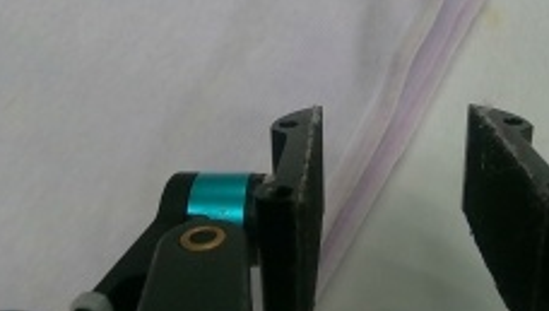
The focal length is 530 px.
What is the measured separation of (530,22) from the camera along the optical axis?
14.4 cm

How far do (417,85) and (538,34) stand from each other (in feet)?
0.13

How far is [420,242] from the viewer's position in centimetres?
12.0

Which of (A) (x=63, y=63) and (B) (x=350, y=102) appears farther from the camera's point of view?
(A) (x=63, y=63)

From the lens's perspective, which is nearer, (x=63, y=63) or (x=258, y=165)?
(x=258, y=165)

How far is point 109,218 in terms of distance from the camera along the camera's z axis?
142mm

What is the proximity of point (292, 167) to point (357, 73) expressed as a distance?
0.08 m

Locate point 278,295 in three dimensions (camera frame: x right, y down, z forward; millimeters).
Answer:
(1, 19, 74)

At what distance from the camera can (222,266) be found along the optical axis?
0.212ft

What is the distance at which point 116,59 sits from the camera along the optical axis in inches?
6.79

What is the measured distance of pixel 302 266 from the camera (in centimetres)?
7.3

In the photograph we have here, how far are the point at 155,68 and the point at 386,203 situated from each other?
0.09m

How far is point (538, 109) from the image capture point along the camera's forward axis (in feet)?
0.43

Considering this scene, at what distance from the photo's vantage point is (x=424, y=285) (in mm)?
115

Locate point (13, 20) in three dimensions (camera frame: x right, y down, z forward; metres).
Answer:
(-0.091, -0.048, 0.194)

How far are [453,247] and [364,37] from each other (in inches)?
2.73

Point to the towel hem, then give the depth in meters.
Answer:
[434, 49], 0.147 meters

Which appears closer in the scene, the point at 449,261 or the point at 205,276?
the point at 205,276
